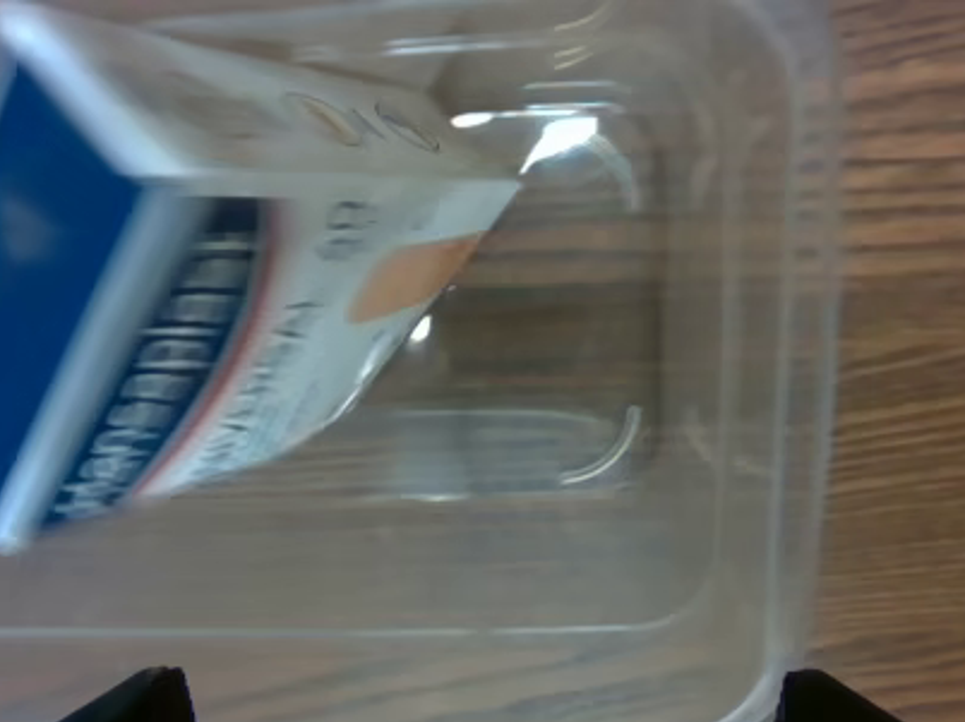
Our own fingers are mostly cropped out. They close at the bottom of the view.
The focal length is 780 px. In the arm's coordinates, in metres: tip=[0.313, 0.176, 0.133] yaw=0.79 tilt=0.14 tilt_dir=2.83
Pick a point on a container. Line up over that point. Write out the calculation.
Container: pixel (507, 576)
Where the gripper would land: (504, 404)
Offset right in the picture: about 0.003 m
Offset up in the picture: about -0.057 m
Picture right, in the arm's axes = (cos(yaw), sin(yaw)) = (cos(0.79), sin(0.79)) = (0.704, 0.710)
Picture up, in the arm's axes = (-sin(yaw), cos(yaw)) = (-0.710, 0.704)
Move = offset right * picture right + offset up * picture up = 0.003 * (0.704, 0.710) + (-0.057) * (-0.710, 0.704) = (0.043, -0.038) m
Target = tip + move = (0.313, 0.176) + (0.043, -0.038) = (0.356, 0.138) m
Length of the move = sqrt(0.043^2 + (-0.038)^2) = 0.057 m
Lined up already (within 0.02 m)? 0.057 >= 0.02, so no
